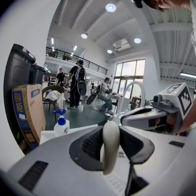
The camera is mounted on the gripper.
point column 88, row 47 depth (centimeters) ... 466
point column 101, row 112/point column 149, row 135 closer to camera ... point column 149, row 135
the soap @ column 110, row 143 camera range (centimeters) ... 7
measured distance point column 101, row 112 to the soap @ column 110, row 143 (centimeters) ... 205
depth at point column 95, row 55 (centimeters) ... 532
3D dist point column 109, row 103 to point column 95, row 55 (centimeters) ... 556
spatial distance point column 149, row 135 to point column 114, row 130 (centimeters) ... 5
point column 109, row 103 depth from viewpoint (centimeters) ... 207
